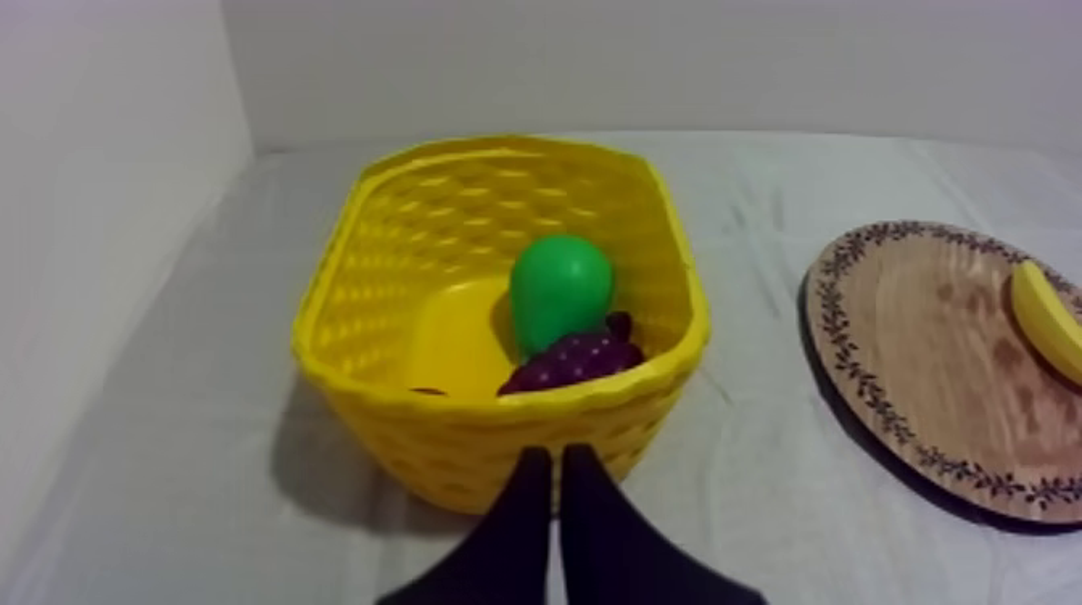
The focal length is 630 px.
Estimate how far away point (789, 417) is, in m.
0.34
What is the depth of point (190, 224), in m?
0.53
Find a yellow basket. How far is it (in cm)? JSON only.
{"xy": [482, 420], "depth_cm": 22.9}
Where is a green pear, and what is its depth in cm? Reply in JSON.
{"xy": [557, 287], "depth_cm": 36.1}
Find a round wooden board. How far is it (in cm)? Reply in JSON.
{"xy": [934, 354], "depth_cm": 36.1}
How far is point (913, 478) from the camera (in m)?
0.30
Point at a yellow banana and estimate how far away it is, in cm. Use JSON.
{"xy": [1048, 319], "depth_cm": 33.6}
